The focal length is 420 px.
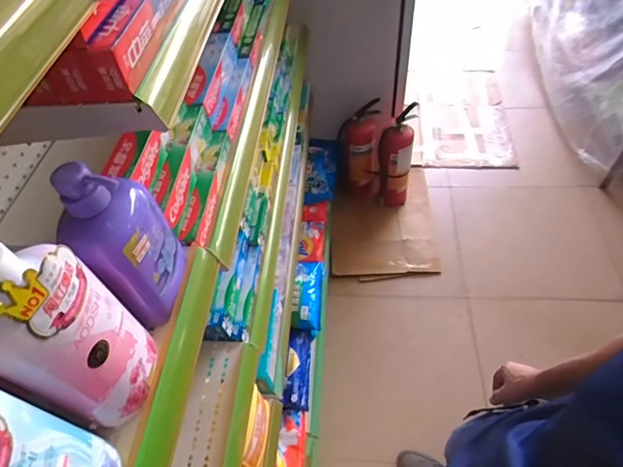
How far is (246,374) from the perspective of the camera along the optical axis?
72.3cm

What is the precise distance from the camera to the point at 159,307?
1.444 ft

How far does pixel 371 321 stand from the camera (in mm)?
1682

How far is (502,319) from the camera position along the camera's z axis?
64.05 inches

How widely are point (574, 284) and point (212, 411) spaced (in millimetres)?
1521

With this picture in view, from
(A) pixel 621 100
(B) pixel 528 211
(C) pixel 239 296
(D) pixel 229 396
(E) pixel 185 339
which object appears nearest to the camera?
(E) pixel 185 339

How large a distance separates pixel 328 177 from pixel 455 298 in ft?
2.405

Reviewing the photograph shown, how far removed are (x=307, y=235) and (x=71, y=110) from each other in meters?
1.370

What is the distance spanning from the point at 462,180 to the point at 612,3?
0.846 metres

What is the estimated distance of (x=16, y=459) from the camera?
9.66 inches

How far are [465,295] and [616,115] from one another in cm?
95.7

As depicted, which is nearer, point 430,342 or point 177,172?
point 177,172

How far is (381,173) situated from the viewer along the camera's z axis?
1.847 m

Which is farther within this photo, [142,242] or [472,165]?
[472,165]

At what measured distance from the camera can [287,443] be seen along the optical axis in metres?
1.264

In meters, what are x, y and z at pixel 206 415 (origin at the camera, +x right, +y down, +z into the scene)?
(-0.169, 0.293, 0.679)

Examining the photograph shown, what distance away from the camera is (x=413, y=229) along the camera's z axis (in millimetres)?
1903

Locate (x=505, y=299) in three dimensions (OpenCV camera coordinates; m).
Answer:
(0.755, 0.259, 1.646)

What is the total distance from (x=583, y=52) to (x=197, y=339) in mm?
2025

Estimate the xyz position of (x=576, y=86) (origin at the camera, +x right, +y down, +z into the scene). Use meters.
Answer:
(1.158, -0.645, 1.851)

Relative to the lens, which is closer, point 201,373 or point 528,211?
point 201,373

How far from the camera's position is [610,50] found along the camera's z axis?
5.396 ft

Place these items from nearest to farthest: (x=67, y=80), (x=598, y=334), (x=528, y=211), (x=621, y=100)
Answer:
(x=67, y=80)
(x=598, y=334)
(x=621, y=100)
(x=528, y=211)
